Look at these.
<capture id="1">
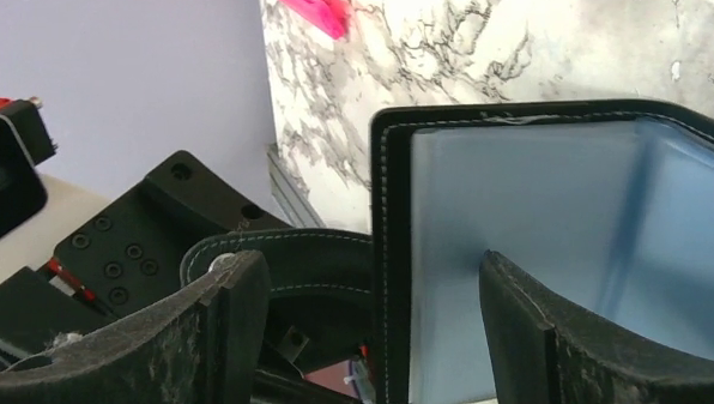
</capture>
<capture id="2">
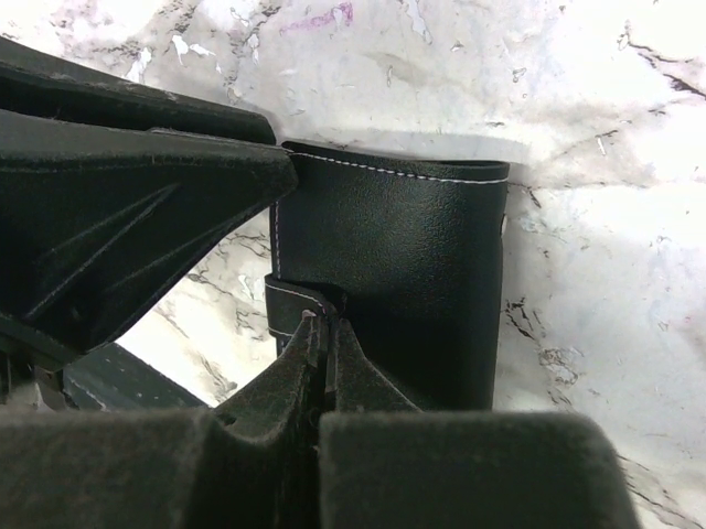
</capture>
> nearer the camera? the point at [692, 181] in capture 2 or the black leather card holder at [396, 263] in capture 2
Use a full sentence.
The point at [692, 181] in capture 2 and the black leather card holder at [396, 263] in capture 2 differ in depth, and the closer of them is the point at [692, 181] in capture 2.
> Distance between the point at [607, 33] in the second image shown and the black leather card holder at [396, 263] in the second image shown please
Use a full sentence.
The Euclidean distance from the point at [607, 33] in the second image shown to the black leather card holder at [396, 263] in the second image shown measures 7.4 cm.
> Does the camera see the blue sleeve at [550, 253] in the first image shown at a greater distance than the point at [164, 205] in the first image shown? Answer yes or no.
No.
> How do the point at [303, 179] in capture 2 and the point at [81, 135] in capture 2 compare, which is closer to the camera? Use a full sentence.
Of the point at [303, 179] in capture 2 and the point at [81, 135] in capture 2, nearest the camera position is the point at [81, 135] in capture 2.
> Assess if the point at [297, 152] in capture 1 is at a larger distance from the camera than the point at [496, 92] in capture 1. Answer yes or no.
Yes.
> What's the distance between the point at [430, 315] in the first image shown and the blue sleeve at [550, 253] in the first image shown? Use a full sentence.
The segment joining the point at [430, 315] in the first image shown and the blue sleeve at [550, 253] in the first image shown has a length of 3.9 cm.
